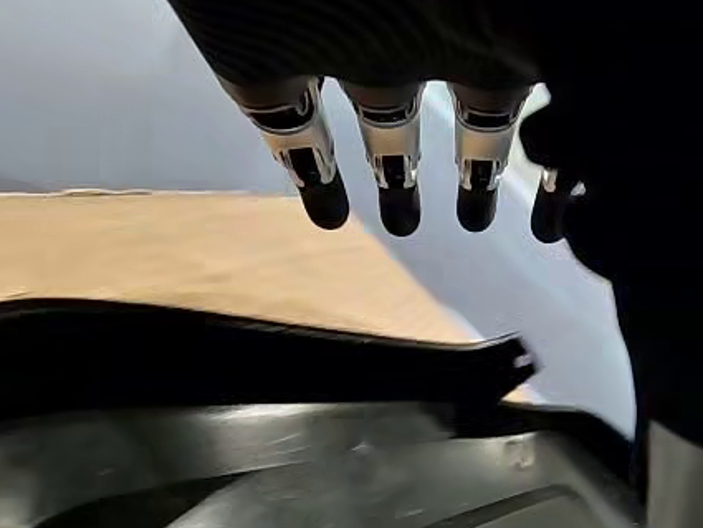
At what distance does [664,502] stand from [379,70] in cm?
8.0

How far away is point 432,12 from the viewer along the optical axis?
71 millimetres

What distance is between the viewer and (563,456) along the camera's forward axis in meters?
0.218

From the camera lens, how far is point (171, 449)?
0.539 ft

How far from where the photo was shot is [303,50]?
0.089m

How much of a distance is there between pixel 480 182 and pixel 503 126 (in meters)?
0.029

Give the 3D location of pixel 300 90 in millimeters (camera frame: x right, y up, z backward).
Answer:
(-10, 37, -122)

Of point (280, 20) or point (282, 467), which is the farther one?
point (282, 467)

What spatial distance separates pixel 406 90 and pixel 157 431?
124 mm

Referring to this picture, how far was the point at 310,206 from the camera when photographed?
0.175m

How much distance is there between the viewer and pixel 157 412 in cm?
17.1

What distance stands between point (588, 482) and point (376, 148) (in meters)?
0.172

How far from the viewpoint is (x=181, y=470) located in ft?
0.527

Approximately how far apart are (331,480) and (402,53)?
0.141 m

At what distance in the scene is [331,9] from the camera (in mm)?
78

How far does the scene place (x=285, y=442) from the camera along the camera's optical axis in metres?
0.179

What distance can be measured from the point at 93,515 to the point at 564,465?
182 mm

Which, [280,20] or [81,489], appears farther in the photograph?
[81,489]

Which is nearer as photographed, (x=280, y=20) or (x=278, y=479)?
(x=280, y=20)

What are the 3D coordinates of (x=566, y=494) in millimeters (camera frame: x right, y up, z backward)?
(94, -100, -205)

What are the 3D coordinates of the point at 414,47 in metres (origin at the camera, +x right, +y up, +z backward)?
(0.010, 0.031, -0.081)
